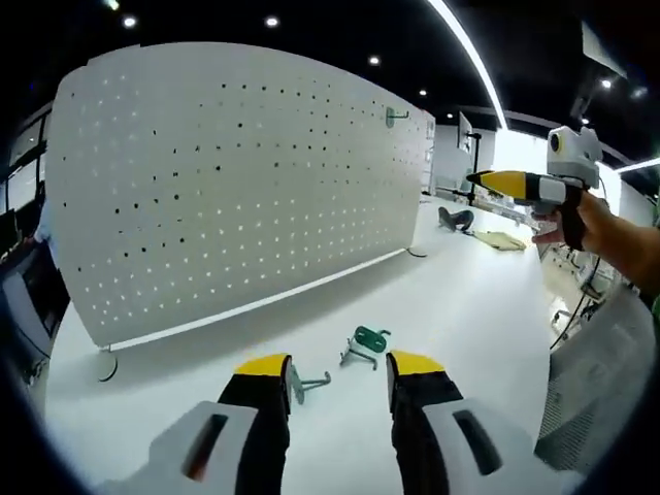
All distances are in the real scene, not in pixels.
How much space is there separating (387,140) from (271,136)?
9.39 inches

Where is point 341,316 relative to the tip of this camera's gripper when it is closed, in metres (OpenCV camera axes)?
(0.012, 0.042, 0.186)

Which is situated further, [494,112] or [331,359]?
[494,112]

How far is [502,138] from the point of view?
11.483 ft

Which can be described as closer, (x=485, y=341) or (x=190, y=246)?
(x=190, y=246)

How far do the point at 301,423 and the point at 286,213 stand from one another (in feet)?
0.840

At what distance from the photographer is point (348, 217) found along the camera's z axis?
0.378 m

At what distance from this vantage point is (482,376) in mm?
194

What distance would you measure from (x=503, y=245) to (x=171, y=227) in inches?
37.41

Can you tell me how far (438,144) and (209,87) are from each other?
214.66 inches

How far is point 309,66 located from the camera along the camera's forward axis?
0.221 meters

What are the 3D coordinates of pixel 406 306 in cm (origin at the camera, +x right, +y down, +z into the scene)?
(11.8, 8.9, 33.8)

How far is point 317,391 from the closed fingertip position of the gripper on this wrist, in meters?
0.116

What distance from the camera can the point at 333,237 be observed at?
1.219ft

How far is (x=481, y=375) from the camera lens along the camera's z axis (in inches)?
7.68

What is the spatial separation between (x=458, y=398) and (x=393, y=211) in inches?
17.48

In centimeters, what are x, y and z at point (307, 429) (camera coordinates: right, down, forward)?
(-2.5, 16.1, 14.9)

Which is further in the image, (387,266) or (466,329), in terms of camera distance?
(387,266)

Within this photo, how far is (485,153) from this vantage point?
153.78 inches

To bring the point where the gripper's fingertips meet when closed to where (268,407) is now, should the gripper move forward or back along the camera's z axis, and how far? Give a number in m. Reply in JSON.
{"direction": "back", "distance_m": 0.063}

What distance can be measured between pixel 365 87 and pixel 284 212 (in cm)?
26.1

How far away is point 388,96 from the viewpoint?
334mm

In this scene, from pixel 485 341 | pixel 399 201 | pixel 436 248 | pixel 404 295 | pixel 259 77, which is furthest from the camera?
pixel 436 248

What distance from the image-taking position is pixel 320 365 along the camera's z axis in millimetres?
225

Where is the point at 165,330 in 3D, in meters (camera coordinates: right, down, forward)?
(-0.240, 0.110, 0.224)

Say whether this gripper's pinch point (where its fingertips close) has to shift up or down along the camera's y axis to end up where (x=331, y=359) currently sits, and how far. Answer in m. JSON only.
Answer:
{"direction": "down", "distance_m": 0.075}

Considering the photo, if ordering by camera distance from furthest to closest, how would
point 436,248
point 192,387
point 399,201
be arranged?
point 436,248
point 399,201
point 192,387
